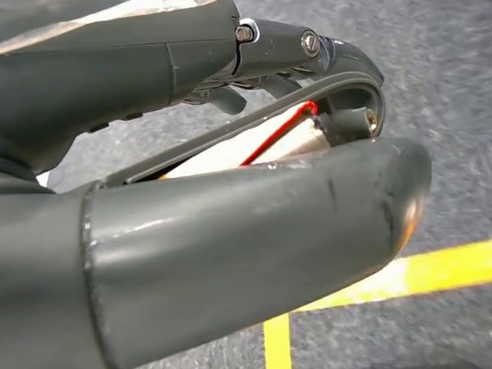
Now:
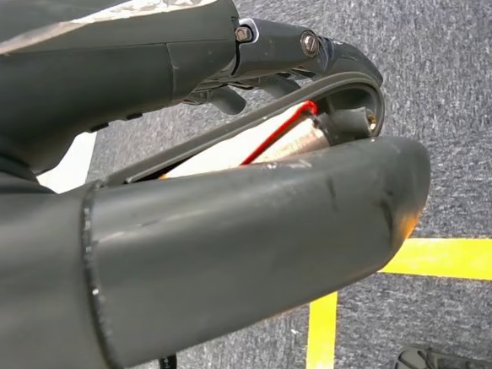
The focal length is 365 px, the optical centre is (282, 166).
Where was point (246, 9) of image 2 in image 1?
hidden
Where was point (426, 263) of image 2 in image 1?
[360, 291]
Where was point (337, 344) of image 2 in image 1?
out of view
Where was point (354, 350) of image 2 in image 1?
out of view
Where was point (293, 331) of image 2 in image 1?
out of view
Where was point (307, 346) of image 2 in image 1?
out of view
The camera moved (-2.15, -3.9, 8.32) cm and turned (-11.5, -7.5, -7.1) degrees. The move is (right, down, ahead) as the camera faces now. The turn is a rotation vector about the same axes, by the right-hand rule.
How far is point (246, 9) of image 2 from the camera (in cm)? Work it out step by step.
Same point in image 1: hidden, so can't triangulate
Estimated depth ~ 92.6 cm
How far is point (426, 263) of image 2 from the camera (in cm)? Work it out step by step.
Same point in image 1: (360, 291)
Lens distortion: small
With the camera's turn undone = (360, 291) rotated by (11.5, 7.5, 7.1) degrees = (395, 228)
Shift in y = 228 - 263 = -35 px
Pixels from centre = 228 - 166 = 62 px
Depth = (focal length * move down - pixels from centre * move ahead) / shift = (365 * (-3.9) - 62 * 8.32) / (-35) = (-1423.5 - 515.84) / (-35) = -1939.34 / (-35) = 55.4 cm
